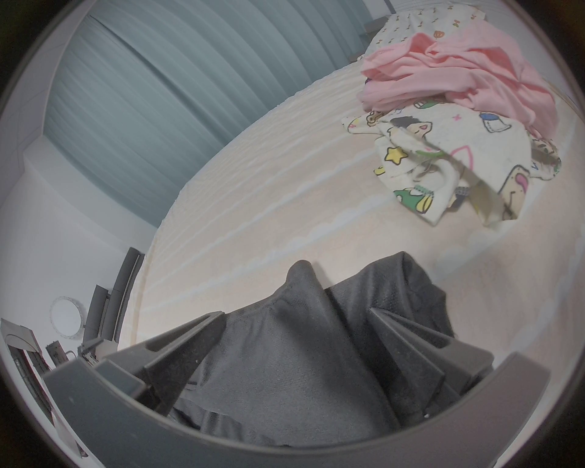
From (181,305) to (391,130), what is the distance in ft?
1.283

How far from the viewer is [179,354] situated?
4.6 centimetres

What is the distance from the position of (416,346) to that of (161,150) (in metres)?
1.911

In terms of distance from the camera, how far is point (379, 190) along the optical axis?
5.45 inches

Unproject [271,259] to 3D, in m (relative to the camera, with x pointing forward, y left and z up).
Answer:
(0.170, 0.022, -0.028)

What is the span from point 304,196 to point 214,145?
1.463m

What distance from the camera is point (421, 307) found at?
2.82 inches

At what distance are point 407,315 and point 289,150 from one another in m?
0.317

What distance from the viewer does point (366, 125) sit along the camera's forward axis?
0.192 meters

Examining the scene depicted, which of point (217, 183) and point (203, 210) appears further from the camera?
point (217, 183)

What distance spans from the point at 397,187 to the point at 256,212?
0.189 m

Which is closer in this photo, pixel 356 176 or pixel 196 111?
pixel 356 176

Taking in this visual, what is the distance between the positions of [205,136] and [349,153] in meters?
1.474

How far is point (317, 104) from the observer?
395mm

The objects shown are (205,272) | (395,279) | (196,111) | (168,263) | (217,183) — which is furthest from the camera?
(196,111)

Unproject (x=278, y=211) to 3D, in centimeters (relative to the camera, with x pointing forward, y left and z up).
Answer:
(20.9, 1.9, 3.0)

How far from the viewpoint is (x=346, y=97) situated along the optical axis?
12.20 inches

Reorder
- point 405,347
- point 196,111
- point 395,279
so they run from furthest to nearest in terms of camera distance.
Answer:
point 196,111 > point 395,279 > point 405,347

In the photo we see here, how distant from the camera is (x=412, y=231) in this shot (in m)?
0.104

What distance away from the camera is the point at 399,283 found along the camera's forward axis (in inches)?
3.37

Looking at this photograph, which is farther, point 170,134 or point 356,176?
point 170,134

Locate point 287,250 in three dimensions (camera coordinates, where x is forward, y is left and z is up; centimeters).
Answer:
(16.5, 0.5, -1.7)

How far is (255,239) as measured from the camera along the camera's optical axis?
20.6cm
